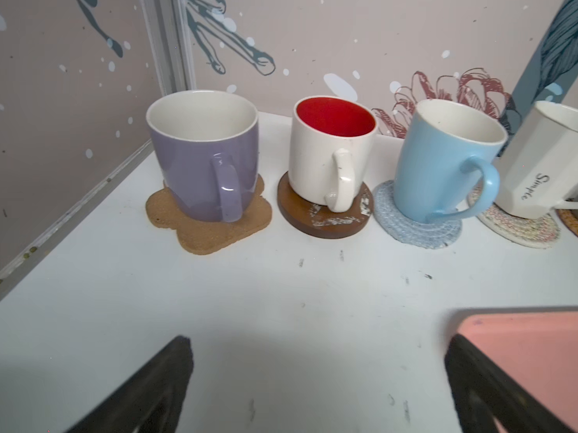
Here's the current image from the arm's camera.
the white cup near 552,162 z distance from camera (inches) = 10.4
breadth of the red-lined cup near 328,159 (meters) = 0.076
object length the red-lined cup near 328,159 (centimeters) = 11.0
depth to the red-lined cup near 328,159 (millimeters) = 233
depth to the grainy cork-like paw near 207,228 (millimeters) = 245
